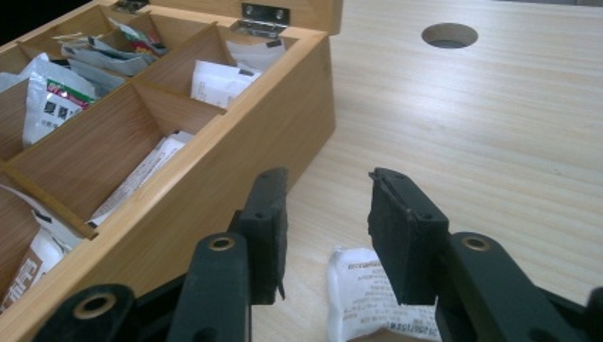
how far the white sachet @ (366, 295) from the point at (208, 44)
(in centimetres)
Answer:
Around 17.6 centimeters
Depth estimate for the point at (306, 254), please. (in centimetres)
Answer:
Around 17.0 centimeters
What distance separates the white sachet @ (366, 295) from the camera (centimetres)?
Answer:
Around 13.9 centimeters
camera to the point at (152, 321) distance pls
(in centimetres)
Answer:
Around 6.3 centimeters
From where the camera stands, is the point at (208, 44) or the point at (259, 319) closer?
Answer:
The point at (259, 319)
